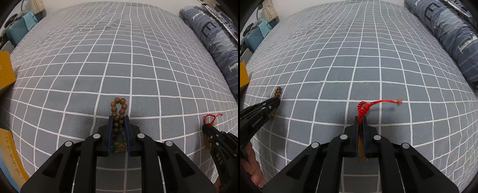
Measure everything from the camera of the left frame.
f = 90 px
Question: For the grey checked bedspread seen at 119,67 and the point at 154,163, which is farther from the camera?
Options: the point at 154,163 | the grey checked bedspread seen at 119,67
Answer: the grey checked bedspread seen at 119,67

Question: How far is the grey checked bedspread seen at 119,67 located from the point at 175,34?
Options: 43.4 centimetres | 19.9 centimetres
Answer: 43.4 centimetres

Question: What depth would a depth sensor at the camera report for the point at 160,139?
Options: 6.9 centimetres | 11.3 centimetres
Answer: 11.3 centimetres

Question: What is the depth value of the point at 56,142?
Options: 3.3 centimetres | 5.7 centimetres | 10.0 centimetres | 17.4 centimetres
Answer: 10.0 centimetres

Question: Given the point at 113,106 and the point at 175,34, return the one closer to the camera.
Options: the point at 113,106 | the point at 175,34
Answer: the point at 113,106

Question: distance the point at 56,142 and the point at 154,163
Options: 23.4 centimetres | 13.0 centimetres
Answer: 13.0 centimetres

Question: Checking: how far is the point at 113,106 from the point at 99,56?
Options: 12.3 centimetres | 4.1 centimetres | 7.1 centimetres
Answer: 12.3 centimetres

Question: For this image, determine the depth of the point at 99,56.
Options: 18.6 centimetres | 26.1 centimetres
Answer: 18.6 centimetres

